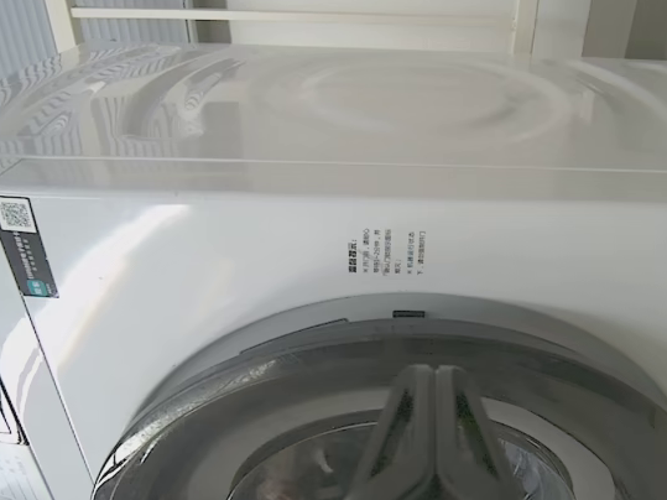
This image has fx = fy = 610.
Operator: Quick one: depth of the spot at (188, 267)? Answer in m.
Robot: Around 0.367 m
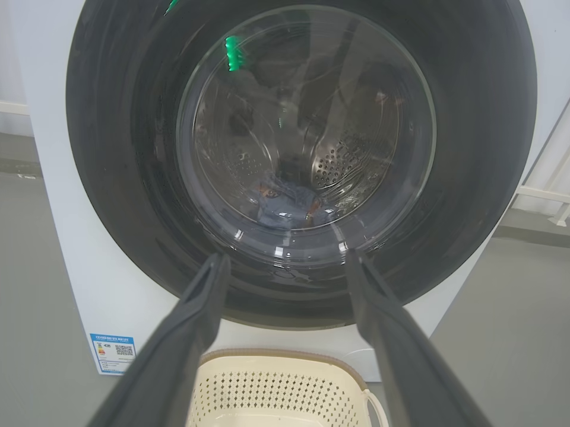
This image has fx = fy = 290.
Operator: Quick one: depth of the spot at (445, 137)? Answer in m.
Robot: Around 0.296 m
